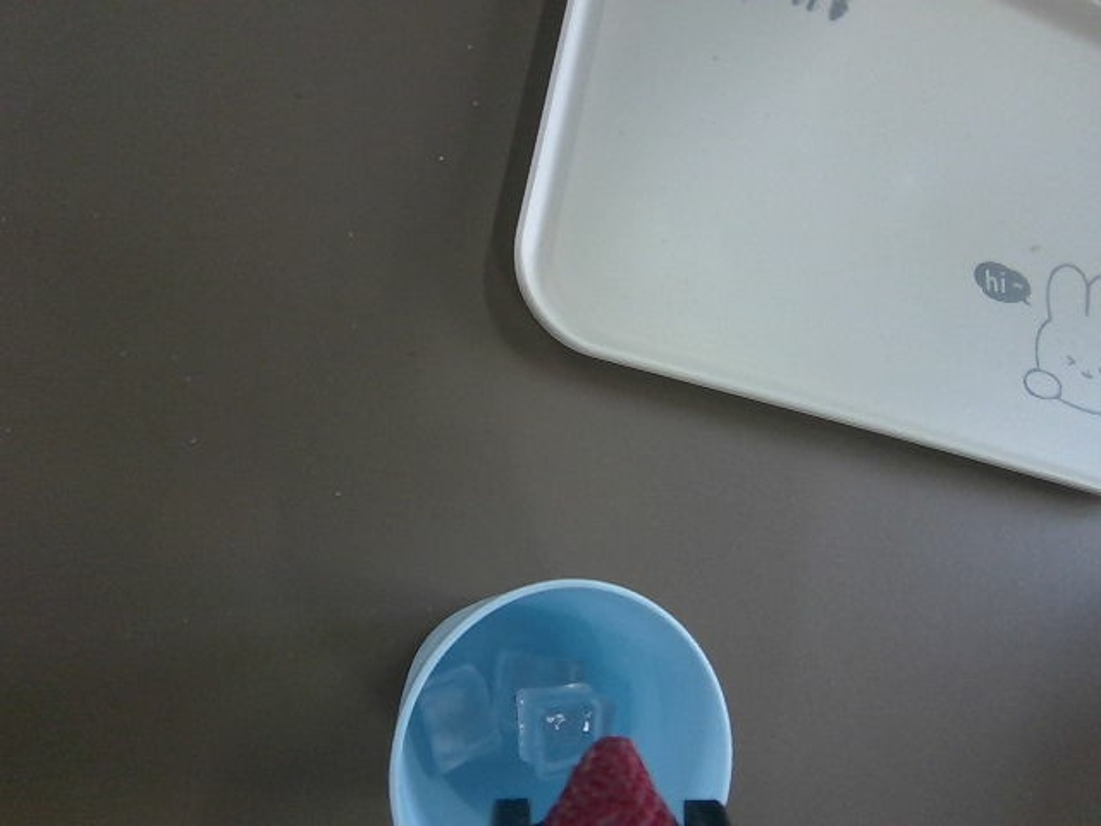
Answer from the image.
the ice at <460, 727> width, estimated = 2 cm
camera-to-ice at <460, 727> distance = 24 cm
